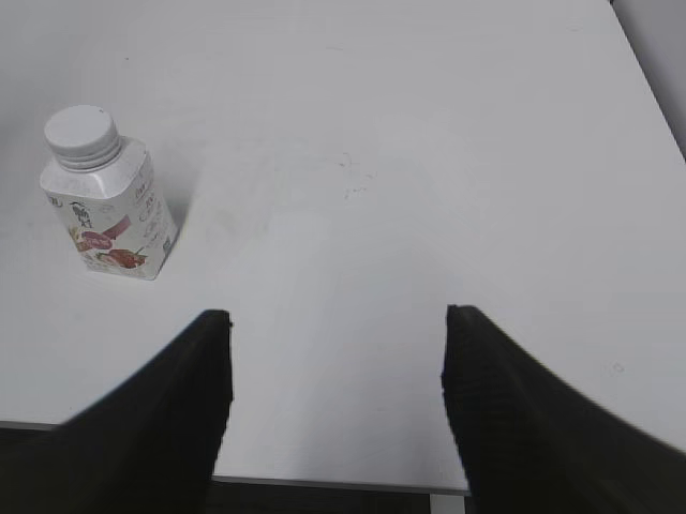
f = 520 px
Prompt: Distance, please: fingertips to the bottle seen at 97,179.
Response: About 241 mm from the bottle seen at 97,179.

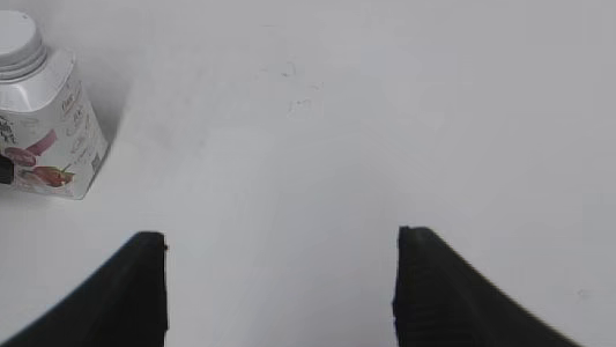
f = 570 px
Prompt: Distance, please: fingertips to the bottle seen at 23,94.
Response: About 241 mm from the bottle seen at 23,94.

